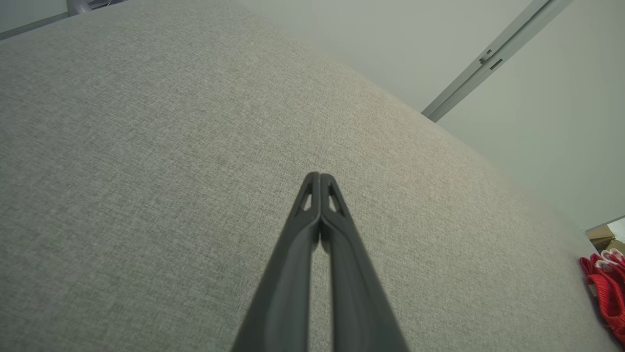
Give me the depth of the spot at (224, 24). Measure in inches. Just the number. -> 11.0
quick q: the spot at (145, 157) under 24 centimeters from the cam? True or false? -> true
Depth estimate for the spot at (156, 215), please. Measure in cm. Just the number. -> 13.6
